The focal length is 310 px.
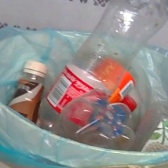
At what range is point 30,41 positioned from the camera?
420 millimetres

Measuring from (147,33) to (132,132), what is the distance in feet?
0.40

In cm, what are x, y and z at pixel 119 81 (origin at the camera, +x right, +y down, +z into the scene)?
(4.1, -0.2, 38.4)

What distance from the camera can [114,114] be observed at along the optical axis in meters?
0.27

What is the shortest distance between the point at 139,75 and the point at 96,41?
13.0cm

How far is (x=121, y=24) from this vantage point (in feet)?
1.12

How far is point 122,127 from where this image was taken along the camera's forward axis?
26.1 centimetres

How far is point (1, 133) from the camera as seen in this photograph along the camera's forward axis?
264mm

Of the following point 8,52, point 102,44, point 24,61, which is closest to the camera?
point 102,44

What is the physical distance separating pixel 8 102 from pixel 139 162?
226 millimetres

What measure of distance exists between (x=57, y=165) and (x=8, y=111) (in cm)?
6.2

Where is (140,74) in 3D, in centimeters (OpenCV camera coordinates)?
(7.7, -1.1, 45.9)

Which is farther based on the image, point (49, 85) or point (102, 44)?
point (49, 85)

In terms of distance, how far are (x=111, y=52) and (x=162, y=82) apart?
0.12 meters

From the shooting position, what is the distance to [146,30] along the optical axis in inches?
13.39

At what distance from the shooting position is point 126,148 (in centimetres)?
25.4

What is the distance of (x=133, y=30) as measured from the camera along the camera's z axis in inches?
13.43

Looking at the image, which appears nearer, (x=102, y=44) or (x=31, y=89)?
(x=102, y=44)

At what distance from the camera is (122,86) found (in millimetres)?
421

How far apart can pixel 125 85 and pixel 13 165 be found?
0.680 feet

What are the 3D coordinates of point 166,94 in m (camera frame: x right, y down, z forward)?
(0.108, 0.015, 0.435)

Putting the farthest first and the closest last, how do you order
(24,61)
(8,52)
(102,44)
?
(24,61)
(8,52)
(102,44)

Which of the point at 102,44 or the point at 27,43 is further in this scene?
the point at 27,43
